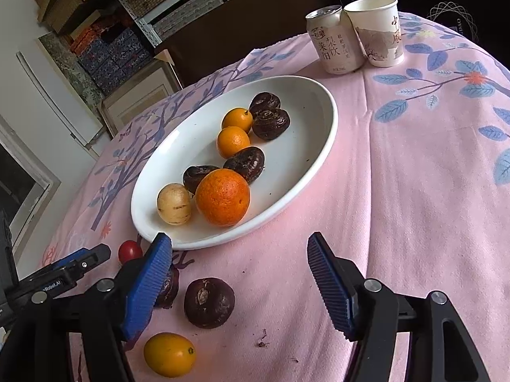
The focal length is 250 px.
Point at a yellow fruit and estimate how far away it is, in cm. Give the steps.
Location: (173, 203)
Endpoints: (174, 183), (174, 225)
Span in pixels = 225 - 183 = 42 px
Real span ~ 4.1 cm
Distance from the camera = focal length * real span / span in pixels = 250 * 4.1 / 42 = 24.4 cm
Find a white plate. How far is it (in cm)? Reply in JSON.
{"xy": [302, 157], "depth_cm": 22.7}
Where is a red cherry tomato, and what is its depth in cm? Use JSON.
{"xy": [129, 251], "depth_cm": 23.6}
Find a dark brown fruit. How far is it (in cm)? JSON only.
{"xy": [208, 302], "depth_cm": 15.6}
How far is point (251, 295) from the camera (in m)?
0.167
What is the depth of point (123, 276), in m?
0.080
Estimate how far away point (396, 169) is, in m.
0.167
